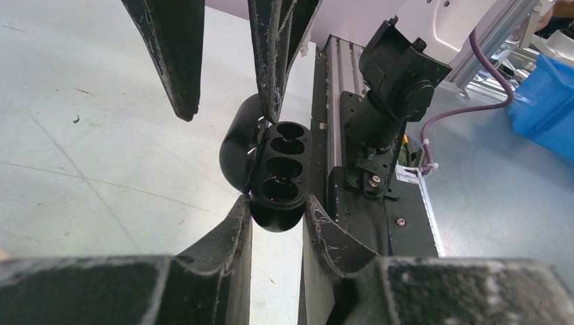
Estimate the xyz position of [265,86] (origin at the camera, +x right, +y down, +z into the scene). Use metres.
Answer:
(-0.009, -0.031, 0.125)

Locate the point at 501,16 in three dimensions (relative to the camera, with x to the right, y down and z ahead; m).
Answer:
(0.408, -0.278, 0.576)

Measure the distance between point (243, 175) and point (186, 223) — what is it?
170mm

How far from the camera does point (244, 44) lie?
20.14 inches

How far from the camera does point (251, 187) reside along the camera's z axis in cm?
12.3

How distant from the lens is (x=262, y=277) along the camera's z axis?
25.9 cm

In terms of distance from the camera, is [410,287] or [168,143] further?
[168,143]

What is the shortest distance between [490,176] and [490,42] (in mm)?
307

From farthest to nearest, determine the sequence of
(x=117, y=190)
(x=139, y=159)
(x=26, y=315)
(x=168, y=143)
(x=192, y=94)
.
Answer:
(x=168, y=143), (x=139, y=159), (x=117, y=190), (x=192, y=94), (x=26, y=315)

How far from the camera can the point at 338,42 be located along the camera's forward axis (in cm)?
63.3

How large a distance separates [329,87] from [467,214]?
278 mm

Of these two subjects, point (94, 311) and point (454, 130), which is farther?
point (454, 130)

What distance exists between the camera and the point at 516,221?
410 mm

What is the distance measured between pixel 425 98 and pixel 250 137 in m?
0.253

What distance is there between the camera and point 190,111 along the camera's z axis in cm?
14.6

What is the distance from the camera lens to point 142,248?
245mm

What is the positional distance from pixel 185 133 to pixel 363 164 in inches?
8.29

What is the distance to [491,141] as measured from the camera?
54.0 centimetres

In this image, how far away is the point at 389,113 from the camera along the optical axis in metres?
0.355

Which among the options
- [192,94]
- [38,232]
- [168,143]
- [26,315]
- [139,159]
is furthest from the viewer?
[168,143]

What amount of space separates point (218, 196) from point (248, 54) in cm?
28.5

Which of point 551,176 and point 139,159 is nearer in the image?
point 139,159

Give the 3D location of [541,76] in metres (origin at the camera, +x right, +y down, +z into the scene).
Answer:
(0.488, -0.166, 0.579)
